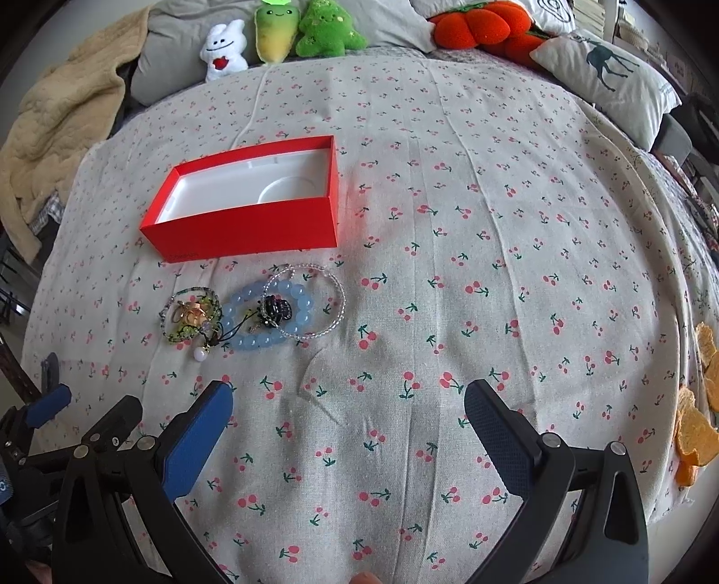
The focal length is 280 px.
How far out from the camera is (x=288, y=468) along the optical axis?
14.5 cm

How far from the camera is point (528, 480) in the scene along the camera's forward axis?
0.053 metres

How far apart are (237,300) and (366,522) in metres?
0.191

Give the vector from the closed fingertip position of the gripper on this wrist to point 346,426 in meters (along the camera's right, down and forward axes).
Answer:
(-0.004, 0.039, 0.029)

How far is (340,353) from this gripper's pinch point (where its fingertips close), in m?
0.056

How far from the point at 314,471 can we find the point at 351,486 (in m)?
0.024

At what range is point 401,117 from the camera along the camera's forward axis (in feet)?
1.051

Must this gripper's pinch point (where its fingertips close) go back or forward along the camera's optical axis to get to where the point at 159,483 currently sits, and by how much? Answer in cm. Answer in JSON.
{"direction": "back", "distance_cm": 8.5}

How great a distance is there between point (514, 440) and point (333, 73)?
0.515 metres

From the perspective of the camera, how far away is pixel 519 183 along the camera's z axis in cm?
24.7

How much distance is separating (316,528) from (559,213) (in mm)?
351

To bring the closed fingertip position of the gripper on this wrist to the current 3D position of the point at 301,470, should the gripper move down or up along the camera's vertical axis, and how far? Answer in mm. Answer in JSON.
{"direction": "down", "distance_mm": 64}

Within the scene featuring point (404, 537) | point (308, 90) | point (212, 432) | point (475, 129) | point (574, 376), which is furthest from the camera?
point (308, 90)

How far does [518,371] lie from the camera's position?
164 mm

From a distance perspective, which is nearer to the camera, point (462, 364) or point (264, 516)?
point (264, 516)

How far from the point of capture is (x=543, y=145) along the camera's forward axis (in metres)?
0.278

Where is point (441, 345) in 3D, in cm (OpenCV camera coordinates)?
(6.1, 2.9, 18.1)

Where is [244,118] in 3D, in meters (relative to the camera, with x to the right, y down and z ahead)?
(-0.176, -0.302, 0.352)

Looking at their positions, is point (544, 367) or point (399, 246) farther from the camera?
point (399, 246)

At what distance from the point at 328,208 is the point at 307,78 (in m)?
0.353

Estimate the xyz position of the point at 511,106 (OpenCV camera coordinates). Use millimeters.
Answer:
(260, -322, 308)

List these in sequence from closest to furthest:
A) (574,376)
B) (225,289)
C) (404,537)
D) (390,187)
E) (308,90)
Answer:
1. (404,537)
2. (574,376)
3. (225,289)
4. (390,187)
5. (308,90)

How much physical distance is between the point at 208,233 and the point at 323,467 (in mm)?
202

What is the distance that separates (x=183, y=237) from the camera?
209 mm

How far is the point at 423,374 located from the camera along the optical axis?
169mm

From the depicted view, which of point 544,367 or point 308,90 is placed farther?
point 308,90

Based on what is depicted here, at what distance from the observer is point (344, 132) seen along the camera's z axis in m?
0.292
